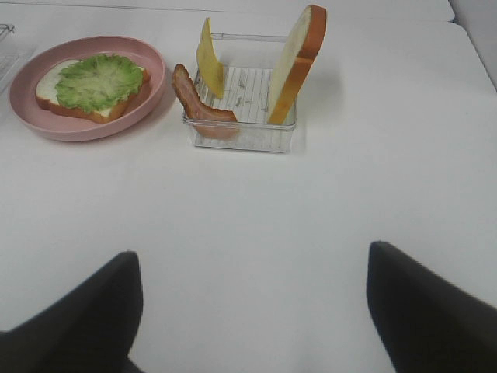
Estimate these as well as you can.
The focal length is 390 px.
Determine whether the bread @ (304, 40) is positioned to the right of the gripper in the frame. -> yes
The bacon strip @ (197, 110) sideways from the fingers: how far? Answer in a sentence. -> To line the gripper up with the bacon strip @ (197, 110), it needs to move 53 mm left.
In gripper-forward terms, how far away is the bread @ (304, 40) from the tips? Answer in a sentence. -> The bread @ (304, 40) lies ahead of the gripper tips, along the gripper axis, by 337 mm.
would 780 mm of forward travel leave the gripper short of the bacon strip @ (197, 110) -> no
